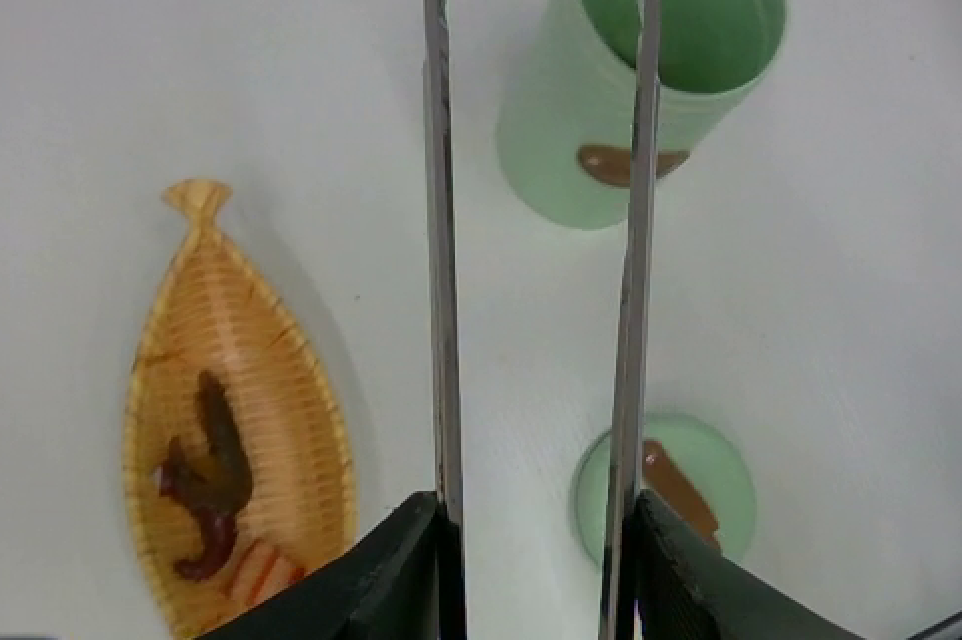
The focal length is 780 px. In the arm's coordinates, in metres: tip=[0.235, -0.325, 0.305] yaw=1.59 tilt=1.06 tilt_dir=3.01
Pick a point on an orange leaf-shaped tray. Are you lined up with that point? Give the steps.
Orange leaf-shaped tray: at (215, 319)
Where the gripper would land if it went straight down: (406, 534)
Gap right in the image ≈ -0.103 m
Gap up in the image ≈ 0.109 m
Image right, in the arm's axes = (cos(yaw), sin(yaw)) = (cos(1.59), sin(1.59)) = (-0.019, 1.000)
Image up, in the arm's axes = (-sin(yaw), cos(yaw)) = (-1.000, -0.019)
Move = gap right × image right + gap up × image up = -0.103 × (-0.019, 1.000) + 0.109 × (-1.000, -0.019) = (-0.107, -0.105) m
Target = tip + move = (0.235, -0.325) + (-0.107, -0.105) = (0.128, -0.430) m
Length of the move = √((-0.107)² + (-0.105)²) = 0.150 m
Lined up (within 0.02 m)? 0.150 ≥ 0.02, so no
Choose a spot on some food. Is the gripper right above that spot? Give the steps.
Food: at (211, 497)
Where the gripper would land if it went straight down: (406, 534)
Gap right in the image ≈ -0.099 m
Gap up in the image ≈ 0.017 m
Image right, in the arm's axes = (cos(yaw), sin(yaw)) = (cos(1.59), sin(1.59)) = (-0.019, 1.000)
Image up, in the arm's axes = (-sin(yaw), cos(yaw)) = (-1.000, -0.019)
Move = gap right × image right + gap up × image up = -0.099 × (-0.019, 1.000) + 0.017 × (-1.000, -0.019) = (-0.015, -0.099) m
Target = tip + move = (0.235, -0.325) + (-0.015, -0.099) = (0.220, -0.424) m
Length of the move = √((-0.015)² + (-0.099)²) = 0.100 m
Lined up (within 0.02 m)? 0.100 ≥ 0.02, so no
